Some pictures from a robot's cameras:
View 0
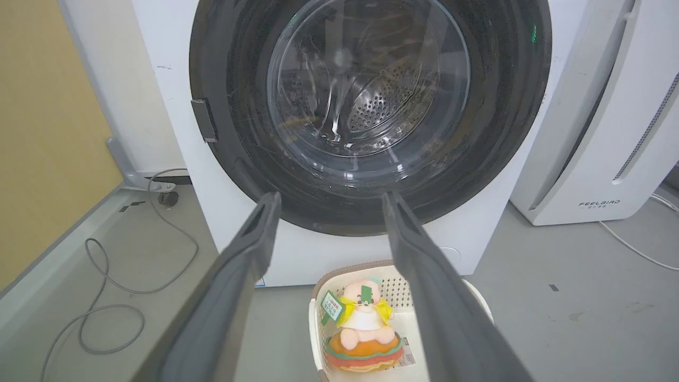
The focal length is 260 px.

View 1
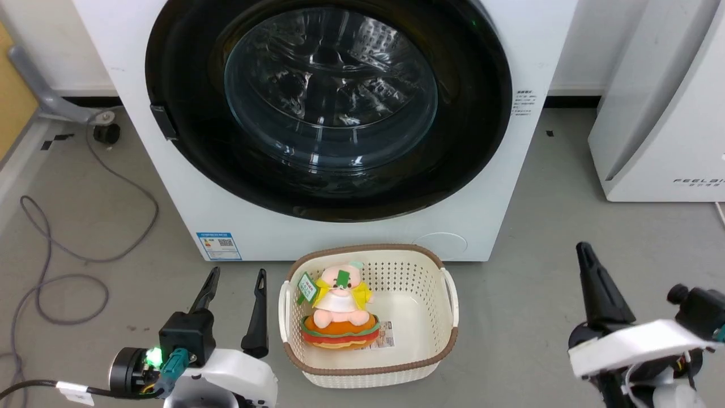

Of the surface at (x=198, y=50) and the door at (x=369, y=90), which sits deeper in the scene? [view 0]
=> The door at (x=369, y=90).
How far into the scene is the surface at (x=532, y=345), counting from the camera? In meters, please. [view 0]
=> 0.539 meters.
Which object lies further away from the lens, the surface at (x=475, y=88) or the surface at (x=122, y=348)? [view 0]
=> The surface at (x=122, y=348).
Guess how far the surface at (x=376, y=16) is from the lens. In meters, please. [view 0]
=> 0.354 meters.
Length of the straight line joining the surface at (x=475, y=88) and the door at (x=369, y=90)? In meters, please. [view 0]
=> 0.161 meters.
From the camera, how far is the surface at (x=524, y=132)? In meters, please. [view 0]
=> 0.380 meters.
